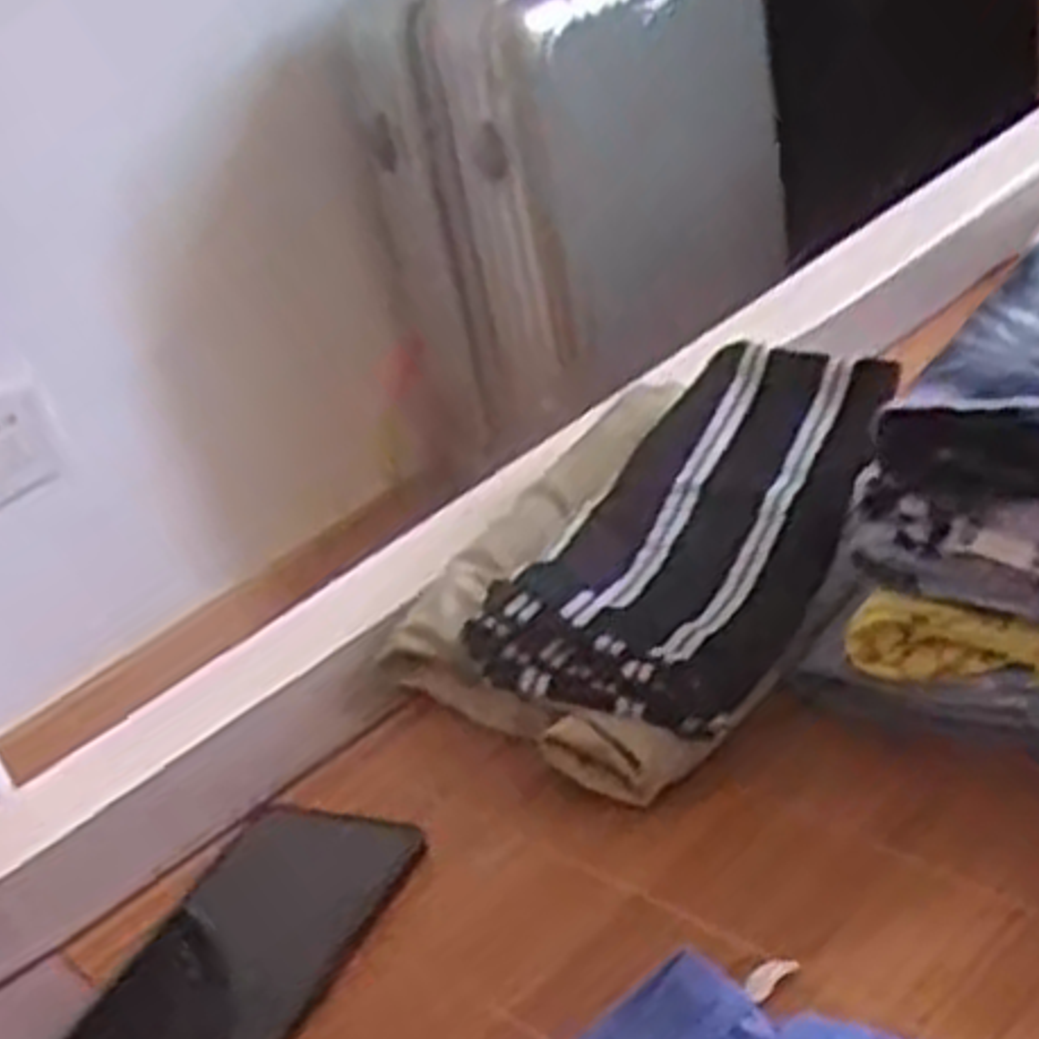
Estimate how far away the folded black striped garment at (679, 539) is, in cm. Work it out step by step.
Endpoints: (889, 359), (559, 703)
Real span ~ 21.4 cm
Span in the image = sqrt((889 - 559)**2 + (703 - 359)**2) = 477 px
Focal length ~ 1600 px
Depth = focal length * real span / span in the image = 1600 * 21.4 / 477 = 71.8 cm
